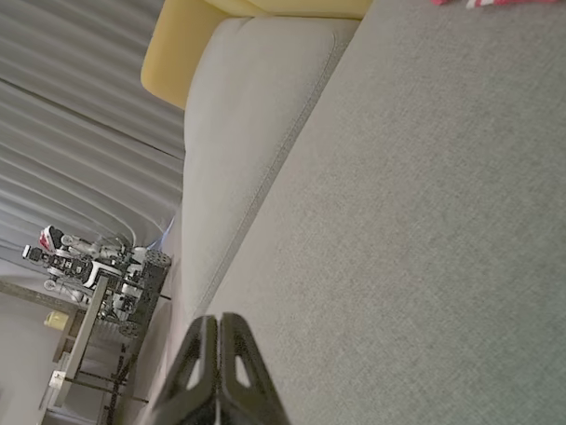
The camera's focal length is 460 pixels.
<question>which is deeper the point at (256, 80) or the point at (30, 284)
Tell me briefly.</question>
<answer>The point at (30, 284) is farther.</answer>
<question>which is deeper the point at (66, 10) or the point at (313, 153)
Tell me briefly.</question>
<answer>The point at (66, 10) is farther.</answer>
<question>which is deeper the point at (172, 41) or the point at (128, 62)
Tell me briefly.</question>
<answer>The point at (128, 62) is farther.</answer>
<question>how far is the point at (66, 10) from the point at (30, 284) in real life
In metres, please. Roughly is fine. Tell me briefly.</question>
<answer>It's about 2.1 m.</answer>
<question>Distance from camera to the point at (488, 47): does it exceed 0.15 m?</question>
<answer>yes</answer>
